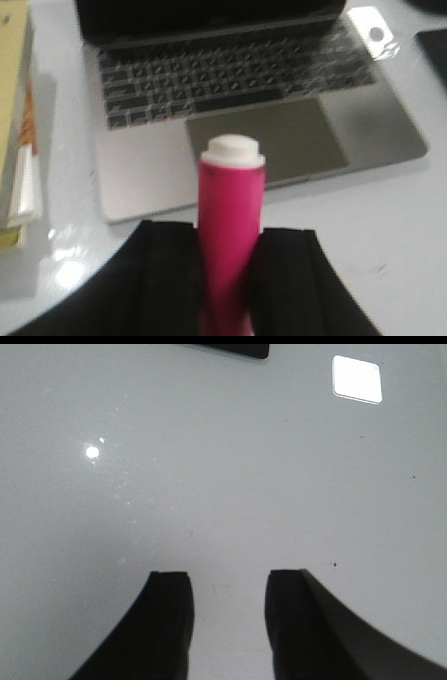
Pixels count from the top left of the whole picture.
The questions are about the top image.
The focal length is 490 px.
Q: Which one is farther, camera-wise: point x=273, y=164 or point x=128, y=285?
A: Point x=273, y=164
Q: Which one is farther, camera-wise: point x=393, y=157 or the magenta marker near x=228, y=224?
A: Point x=393, y=157
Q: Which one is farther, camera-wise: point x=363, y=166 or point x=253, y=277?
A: Point x=363, y=166
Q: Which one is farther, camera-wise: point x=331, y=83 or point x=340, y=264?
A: Point x=331, y=83
